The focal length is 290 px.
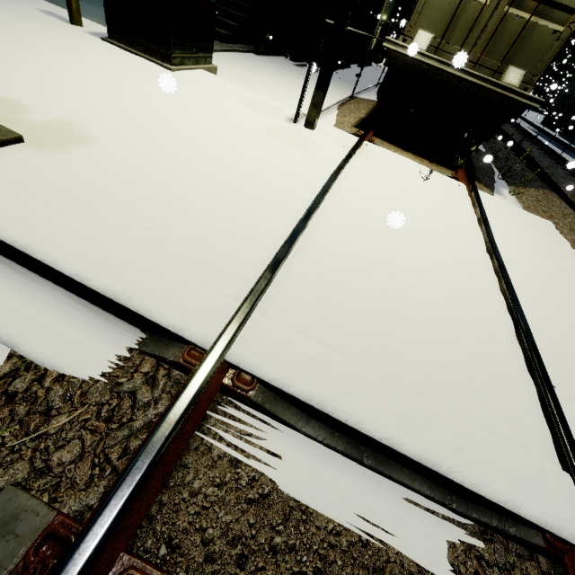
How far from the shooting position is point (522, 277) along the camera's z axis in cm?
325

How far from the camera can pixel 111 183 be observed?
234 cm

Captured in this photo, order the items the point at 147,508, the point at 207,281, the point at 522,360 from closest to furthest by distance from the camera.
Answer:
the point at 147,508
the point at 207,281
the point at 522,360

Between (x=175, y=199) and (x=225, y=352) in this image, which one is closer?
(x=225, y=352)

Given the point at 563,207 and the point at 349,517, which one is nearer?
the point at 349,517

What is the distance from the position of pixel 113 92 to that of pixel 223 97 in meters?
1.78

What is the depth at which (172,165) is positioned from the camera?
2.81 metres

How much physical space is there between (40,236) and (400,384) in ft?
7.73

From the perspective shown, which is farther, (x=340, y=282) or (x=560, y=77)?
(x=560, y=77)

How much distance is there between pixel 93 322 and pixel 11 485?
0.80m

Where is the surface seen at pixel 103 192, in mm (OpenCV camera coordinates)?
(-1427, -736, 2232)

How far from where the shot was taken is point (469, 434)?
1610 mm

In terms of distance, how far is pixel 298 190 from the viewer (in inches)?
126

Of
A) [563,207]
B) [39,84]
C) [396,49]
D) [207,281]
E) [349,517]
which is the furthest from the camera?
[563,207]

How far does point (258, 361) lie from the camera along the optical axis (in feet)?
5.13

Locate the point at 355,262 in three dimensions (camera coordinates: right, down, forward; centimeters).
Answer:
(59, -22, 251)

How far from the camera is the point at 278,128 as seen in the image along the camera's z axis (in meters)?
4.52

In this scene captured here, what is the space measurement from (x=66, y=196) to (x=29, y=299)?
85cm

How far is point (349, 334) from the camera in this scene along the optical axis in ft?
6.31

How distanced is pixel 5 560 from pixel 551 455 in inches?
103

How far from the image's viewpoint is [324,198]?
122 inches

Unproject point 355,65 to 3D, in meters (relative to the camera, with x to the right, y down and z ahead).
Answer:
(4.07, -13.34, 17.25)

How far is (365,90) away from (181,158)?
397 inches
